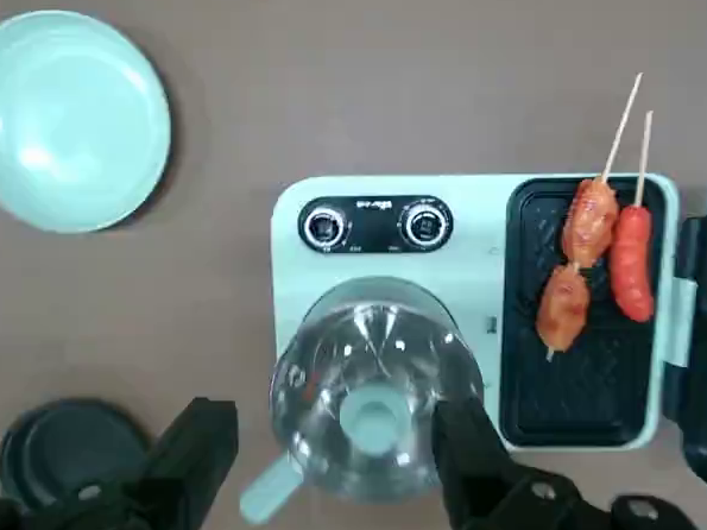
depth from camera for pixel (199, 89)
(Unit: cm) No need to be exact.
44 centimetres from the camera.

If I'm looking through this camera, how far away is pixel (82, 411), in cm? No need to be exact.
The depth is 49 centimetres.

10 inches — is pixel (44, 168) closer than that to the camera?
No.

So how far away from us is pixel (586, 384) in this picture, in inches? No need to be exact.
Close to 16 inches.

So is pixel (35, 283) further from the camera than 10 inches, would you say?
Yes.

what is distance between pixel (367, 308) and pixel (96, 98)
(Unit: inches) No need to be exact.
About 13 inches.

